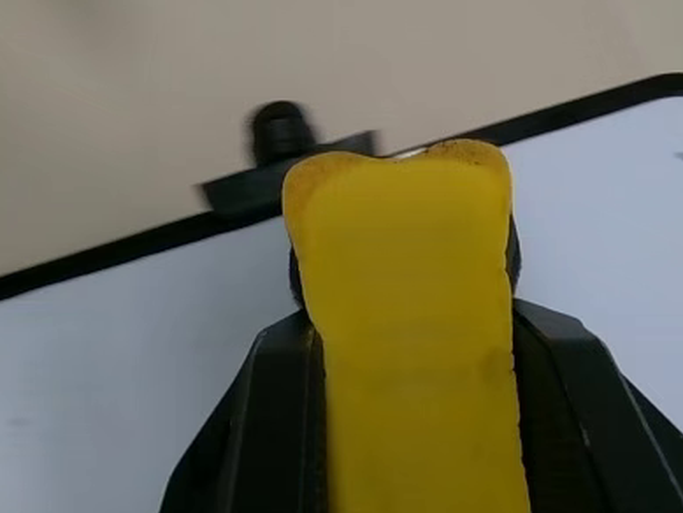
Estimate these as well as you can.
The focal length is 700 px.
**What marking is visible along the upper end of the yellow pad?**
The upper end shows a brownish-orange discolouration with small dark specks.

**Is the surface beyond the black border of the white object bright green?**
No, that surface is beige.

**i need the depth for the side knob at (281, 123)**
119 millimetres

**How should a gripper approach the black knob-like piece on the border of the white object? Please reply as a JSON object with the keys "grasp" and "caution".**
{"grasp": "Close the jaws gently around the rounded black knob-like part.", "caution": "Avoid scraping the white surface or striking its black border."}

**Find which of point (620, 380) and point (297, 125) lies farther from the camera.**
point (297, 125)

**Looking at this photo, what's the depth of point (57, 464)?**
107 millimetres

